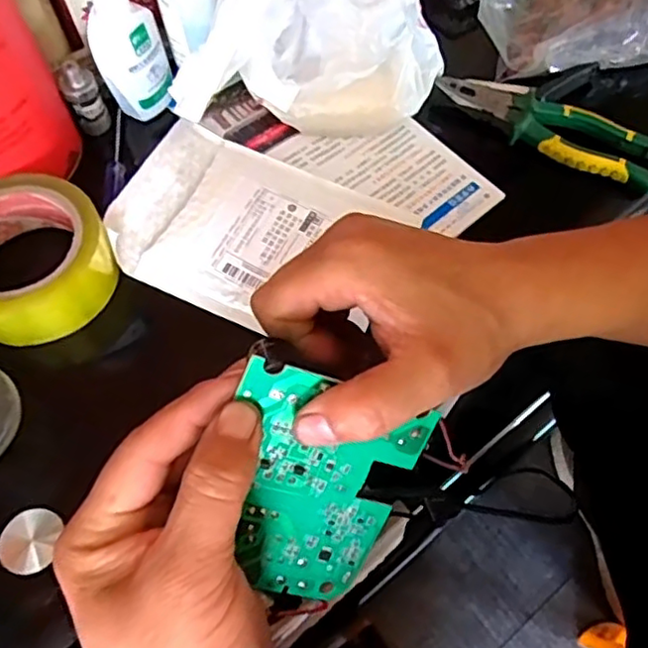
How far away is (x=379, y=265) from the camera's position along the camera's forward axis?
254 millimetres

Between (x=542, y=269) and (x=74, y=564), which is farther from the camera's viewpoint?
(x=542, y=269)

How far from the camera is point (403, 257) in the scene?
25.8cm

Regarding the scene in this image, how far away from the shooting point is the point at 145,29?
18.49 inches

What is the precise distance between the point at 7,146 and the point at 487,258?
1.083 ft

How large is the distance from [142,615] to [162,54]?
1.402 ft

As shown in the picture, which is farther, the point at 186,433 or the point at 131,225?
the point at 131,225

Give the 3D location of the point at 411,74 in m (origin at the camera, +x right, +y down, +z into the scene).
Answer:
(0.068, -0.192, 0.475)

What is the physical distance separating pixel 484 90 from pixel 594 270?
0.280 metres

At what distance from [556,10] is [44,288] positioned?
1.478ft

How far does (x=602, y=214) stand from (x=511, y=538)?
1.349ft

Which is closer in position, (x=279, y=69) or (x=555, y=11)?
(x=279, y=69)

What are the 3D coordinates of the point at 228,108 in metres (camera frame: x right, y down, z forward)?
(-0.076, -0.177, 0.524)

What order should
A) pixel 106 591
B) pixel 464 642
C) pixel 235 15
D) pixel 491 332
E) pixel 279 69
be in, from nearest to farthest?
pixel 106 591 → pixel 491 332 → pixel 235 15 → pixel 279 69 → pixel 464 642

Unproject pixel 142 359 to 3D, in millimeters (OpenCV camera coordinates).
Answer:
(-205, 39, 759)

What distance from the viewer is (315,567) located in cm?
28.1

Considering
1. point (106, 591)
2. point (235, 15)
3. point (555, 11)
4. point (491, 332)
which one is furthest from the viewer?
point (555, 11)

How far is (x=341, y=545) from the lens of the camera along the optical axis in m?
0.280

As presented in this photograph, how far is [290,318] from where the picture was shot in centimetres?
26.8

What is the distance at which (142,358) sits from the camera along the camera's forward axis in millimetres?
759

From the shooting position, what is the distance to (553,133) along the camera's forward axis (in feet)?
1.602

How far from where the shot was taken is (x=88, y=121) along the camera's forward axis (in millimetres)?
510

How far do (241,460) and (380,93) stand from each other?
13.15 inches
